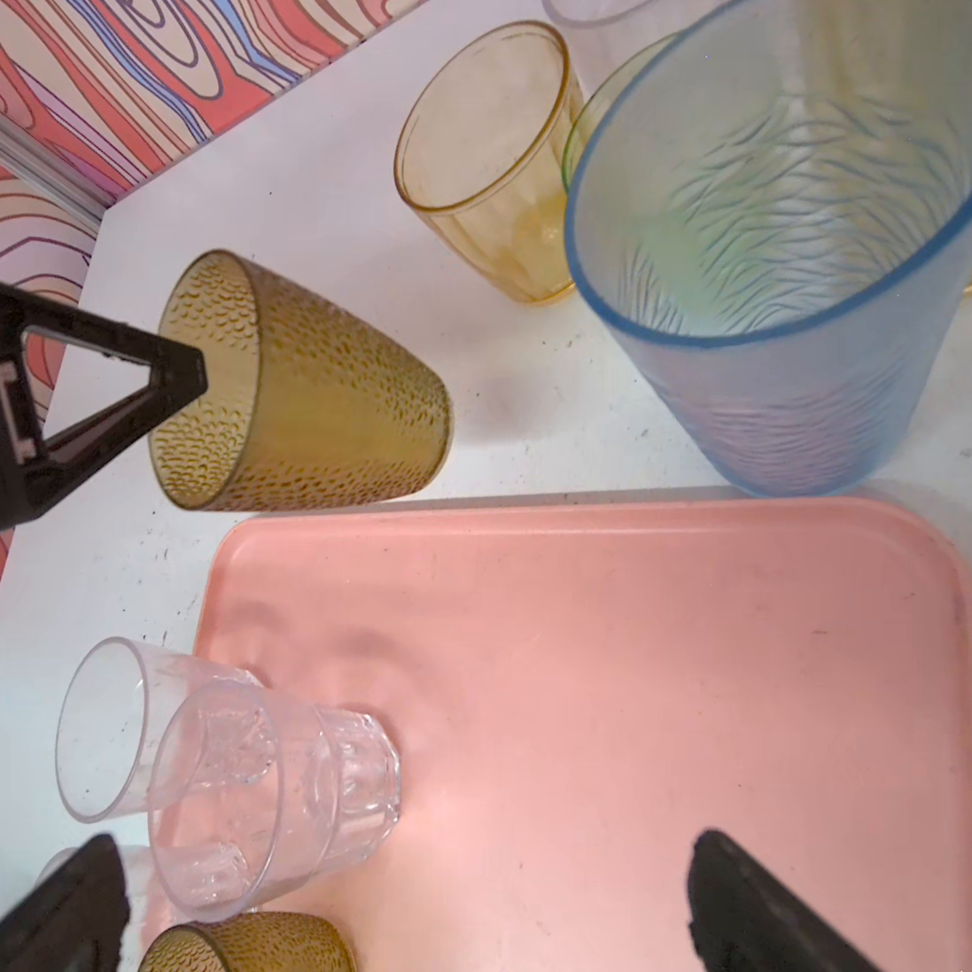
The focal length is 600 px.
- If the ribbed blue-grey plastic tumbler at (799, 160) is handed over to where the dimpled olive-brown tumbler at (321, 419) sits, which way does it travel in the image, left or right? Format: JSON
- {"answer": "left"}
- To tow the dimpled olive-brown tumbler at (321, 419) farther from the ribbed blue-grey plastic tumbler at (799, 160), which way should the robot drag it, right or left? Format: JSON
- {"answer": "left"}
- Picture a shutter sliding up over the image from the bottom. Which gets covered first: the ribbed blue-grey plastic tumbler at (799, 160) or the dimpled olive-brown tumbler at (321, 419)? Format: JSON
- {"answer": "the dimpled olive-brown tumbler"}
